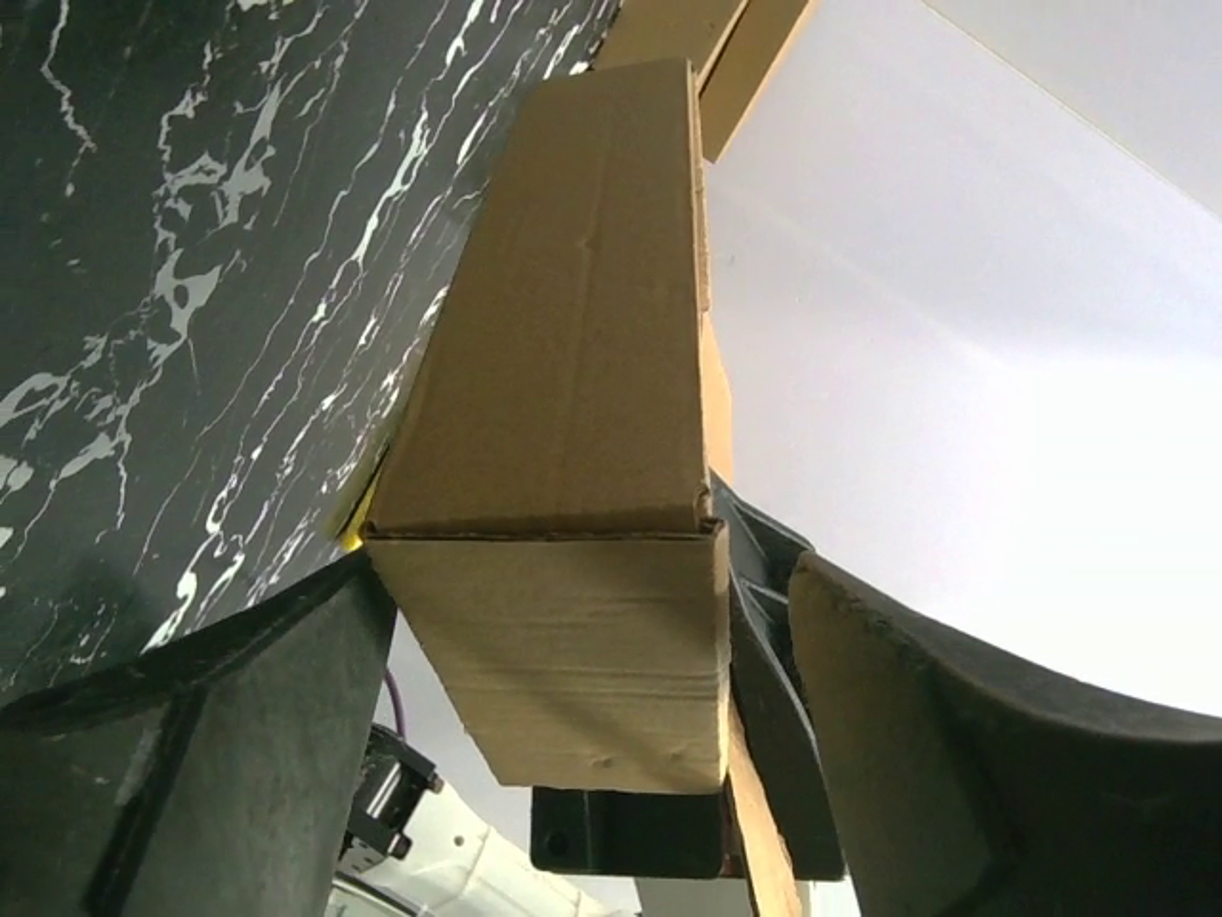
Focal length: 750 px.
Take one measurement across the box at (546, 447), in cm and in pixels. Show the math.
Physical size ≈ 17.7 cm
Edges: (546, 83), (546, 784)
Size in the image = 784 - 83 = 701 px
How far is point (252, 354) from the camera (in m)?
0.26
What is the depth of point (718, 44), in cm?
44.1
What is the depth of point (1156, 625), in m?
0.80
